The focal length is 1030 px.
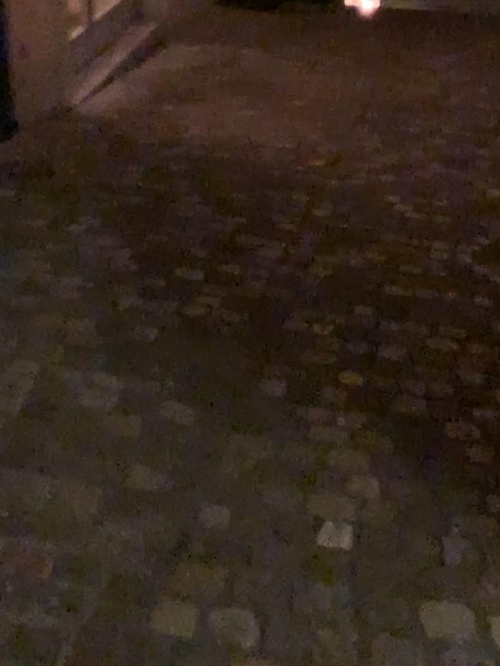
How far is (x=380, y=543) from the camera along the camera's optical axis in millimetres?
2077

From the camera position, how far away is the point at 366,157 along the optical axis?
472 centimetres

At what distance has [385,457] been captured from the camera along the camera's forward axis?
7.83 ft

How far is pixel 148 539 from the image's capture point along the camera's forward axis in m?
2.06

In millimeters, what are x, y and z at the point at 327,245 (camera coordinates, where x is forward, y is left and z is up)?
(3664, -277, 315)

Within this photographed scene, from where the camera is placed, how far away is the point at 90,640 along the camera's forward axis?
1.79m

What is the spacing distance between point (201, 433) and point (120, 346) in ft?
1.53

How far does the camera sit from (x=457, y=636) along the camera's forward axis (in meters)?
1.84

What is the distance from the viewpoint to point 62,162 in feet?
14.2

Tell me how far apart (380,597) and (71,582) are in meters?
0.57

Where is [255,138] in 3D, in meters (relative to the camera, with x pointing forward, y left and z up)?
(4.88, -0.02, 0.93)

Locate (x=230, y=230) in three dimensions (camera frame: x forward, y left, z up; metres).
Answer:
(3.71, 0.07, 0.37)

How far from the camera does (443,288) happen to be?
11.1 feet

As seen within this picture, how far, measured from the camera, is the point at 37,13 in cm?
469

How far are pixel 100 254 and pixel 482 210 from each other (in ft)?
5.37
